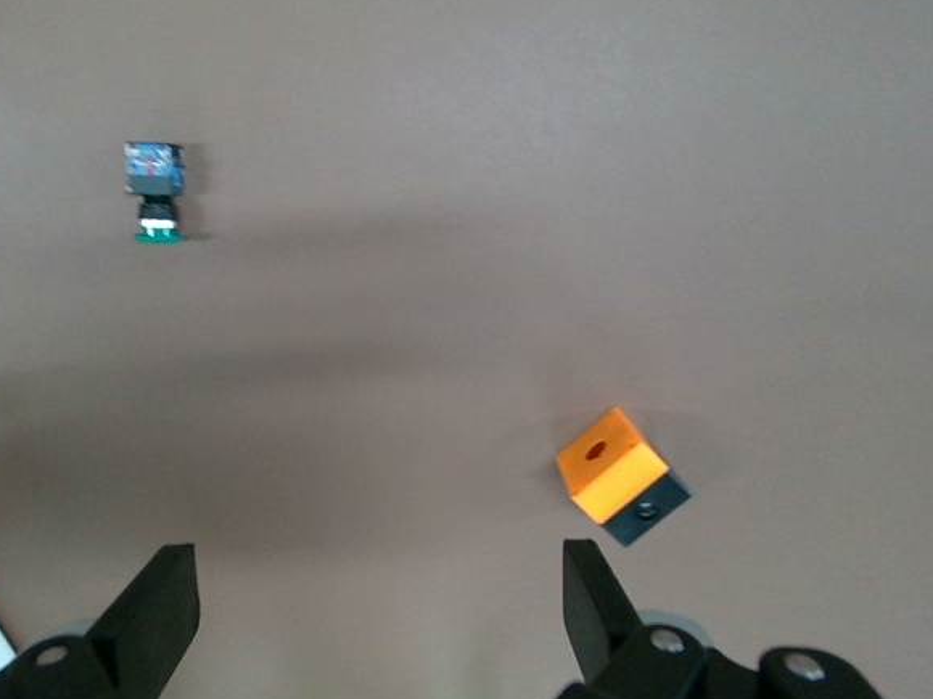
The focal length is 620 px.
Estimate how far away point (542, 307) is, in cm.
53.1
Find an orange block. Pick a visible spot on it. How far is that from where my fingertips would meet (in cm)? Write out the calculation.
Where the fingertips would meet: pixel (381, 551), depth ~ 16.4 cm
Orange block: pixel (608, 466), depth ~ 49.2 cm
Forward = object depth - fingertip depth = 49.2 - 16.4 = 32.8 cm
Right of the fingertips ~ 15.9 cm
Down from the fingertips ~ 5.2 cm
Straight-line distance = sqrt(forward**2 + right**2 + down**2) = sqrt(32.8**2 + 15.9**2 + 5.2**2) = 36.8 cm
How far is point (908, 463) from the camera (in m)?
0.560
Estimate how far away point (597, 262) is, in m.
0.520
